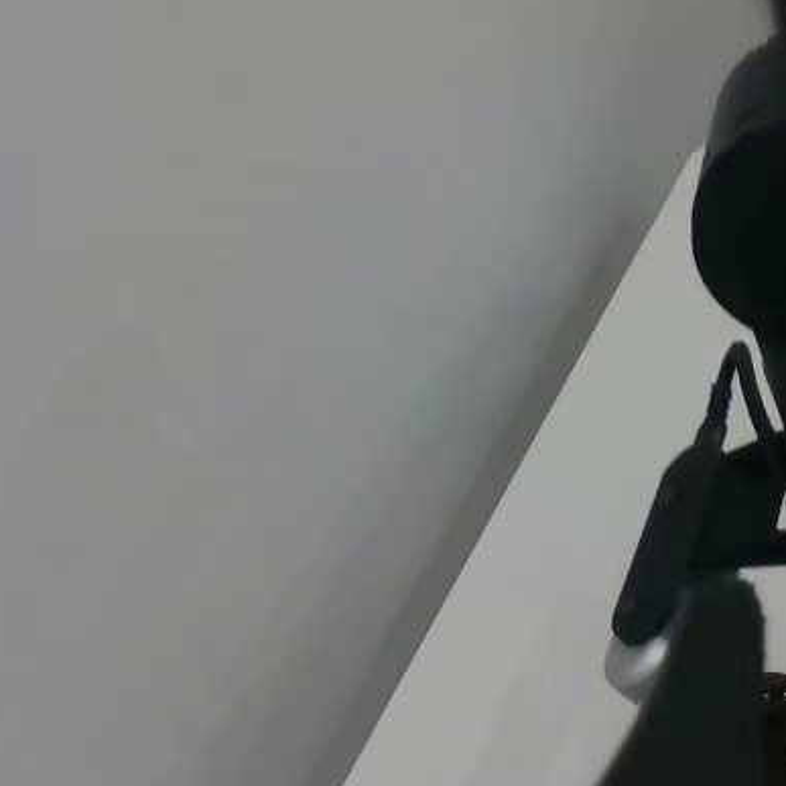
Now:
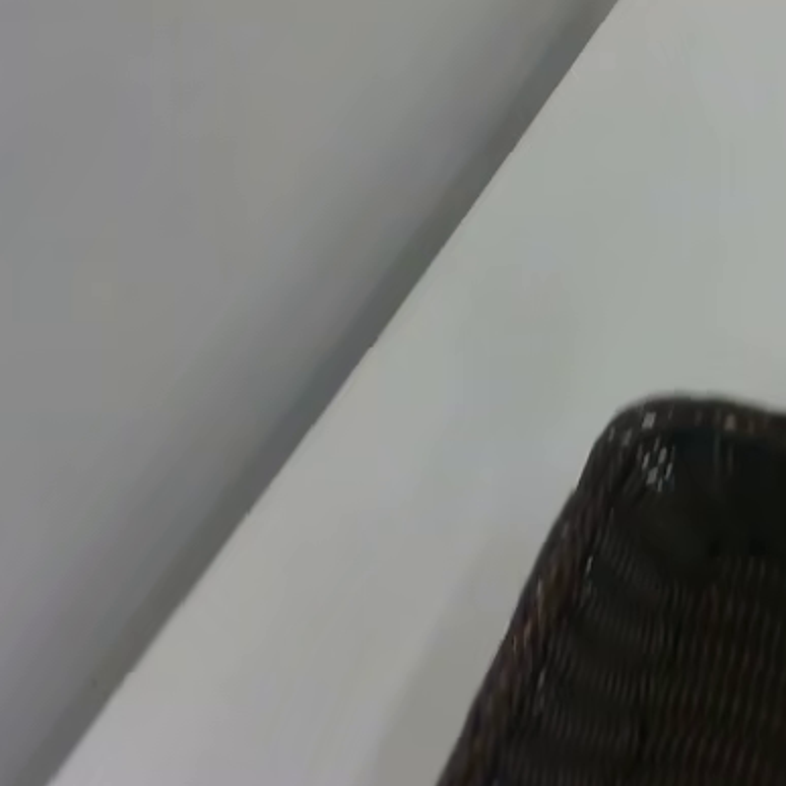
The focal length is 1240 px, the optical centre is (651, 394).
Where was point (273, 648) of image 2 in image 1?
out of view
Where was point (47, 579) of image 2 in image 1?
out of view
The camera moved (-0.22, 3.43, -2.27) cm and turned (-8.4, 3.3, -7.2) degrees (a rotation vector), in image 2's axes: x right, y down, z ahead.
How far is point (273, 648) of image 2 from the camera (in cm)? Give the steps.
Same point in image 1: out of view, so can't triangulate
Depth ≈ 63.9 cm
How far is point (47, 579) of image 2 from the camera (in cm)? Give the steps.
Same point in image 1: out of view, so can't triangulate
Depth ≈ 67.1 cm
